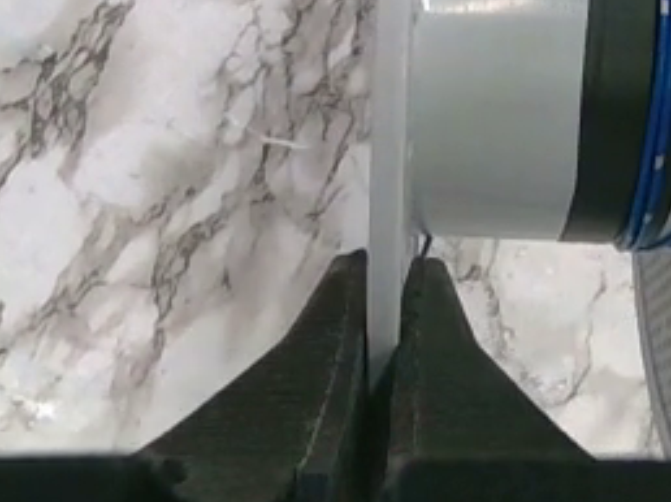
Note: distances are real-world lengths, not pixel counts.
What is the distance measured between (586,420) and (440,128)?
0.27 metres

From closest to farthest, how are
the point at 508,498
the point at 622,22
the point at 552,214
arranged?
the point at 508,498 < the point at 622,22 < the point at 552,214

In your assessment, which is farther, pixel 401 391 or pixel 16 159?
pixel 16 159

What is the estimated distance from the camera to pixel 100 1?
394mm

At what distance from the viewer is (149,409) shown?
385 mm

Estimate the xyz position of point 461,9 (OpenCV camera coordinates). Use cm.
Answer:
(2.0, -3.8, 15.5)

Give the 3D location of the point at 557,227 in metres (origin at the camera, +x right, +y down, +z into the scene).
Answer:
(0.039, -0.004, 0.178)

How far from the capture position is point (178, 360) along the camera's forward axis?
1.273 feet

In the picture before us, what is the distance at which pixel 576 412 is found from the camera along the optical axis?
1.336ft

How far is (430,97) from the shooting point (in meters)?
0.16

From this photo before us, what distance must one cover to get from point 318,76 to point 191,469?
1.109ft

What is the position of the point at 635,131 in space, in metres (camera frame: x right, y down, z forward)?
(0.048, -0.019, 0.160)

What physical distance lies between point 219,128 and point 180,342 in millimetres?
82

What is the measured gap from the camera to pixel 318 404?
9.3 centimetres

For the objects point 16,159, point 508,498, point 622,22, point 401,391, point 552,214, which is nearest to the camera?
point 508,498

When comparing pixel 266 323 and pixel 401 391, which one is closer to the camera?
pixel 401 391

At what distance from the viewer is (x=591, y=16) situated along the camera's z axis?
0.15 metres

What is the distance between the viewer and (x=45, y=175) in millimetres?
387

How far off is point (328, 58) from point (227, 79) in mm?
41

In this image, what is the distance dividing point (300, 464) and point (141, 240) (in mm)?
319

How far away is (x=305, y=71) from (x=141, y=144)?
6.9 centimetres

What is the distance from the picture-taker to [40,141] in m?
0.39

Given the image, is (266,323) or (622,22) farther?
(266,323)
